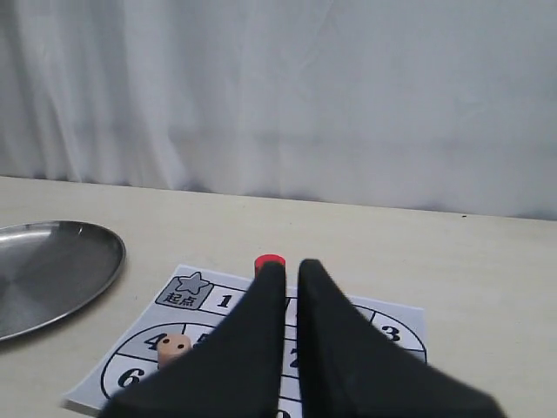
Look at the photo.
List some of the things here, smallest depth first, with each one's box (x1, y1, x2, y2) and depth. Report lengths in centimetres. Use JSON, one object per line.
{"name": "white numbered mat", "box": [64, 265, 427, 418], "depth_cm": 48.8}
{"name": "silver metal tray", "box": [0, 221, 126, 341], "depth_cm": 54.3}
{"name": "white curtain", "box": [0, 0, 557, 219], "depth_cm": 65.1}

